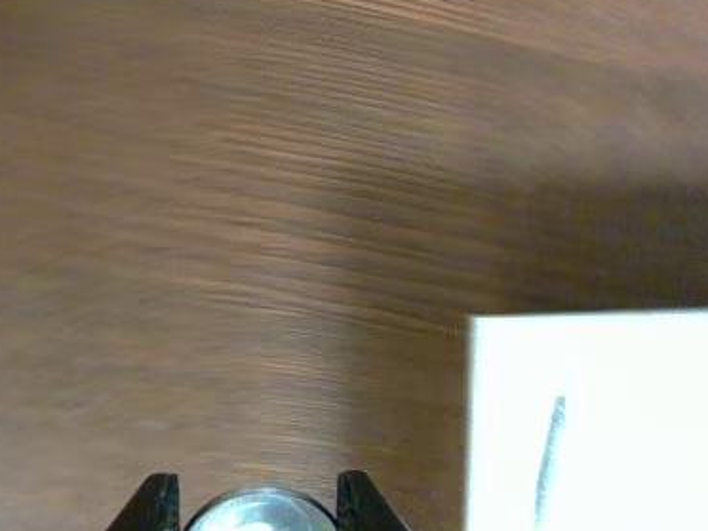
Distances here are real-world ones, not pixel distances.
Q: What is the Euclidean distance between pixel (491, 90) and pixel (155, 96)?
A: The distance separating pixel (491, 90) and pixel (155, 96) is roughly 0.115 m.
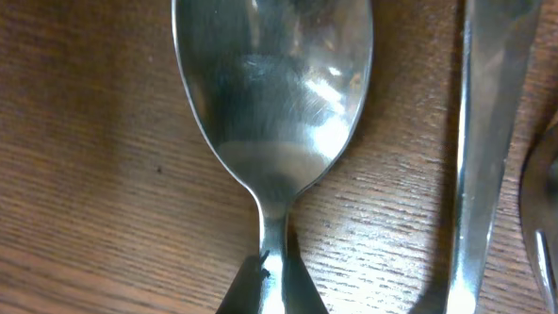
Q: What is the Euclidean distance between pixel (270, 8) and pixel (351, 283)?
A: The distance separating pixel (270, 8) and pixel (351, 283) is roughly 0.082 m.
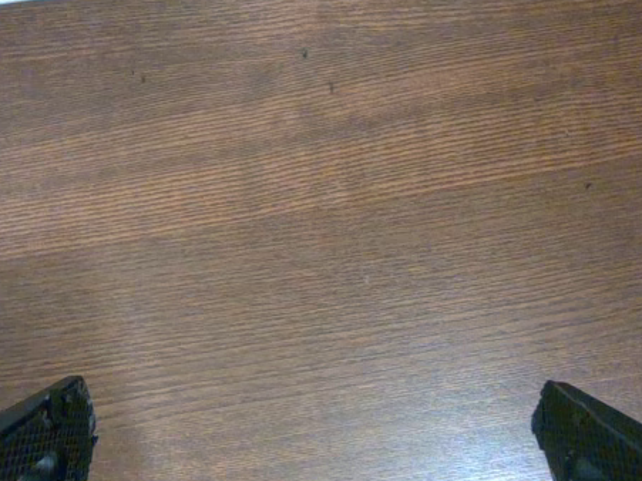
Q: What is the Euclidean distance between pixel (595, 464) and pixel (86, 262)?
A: The distance separating pixel (595, 464) and pixel (86, 262) is roughly 0.258 m.
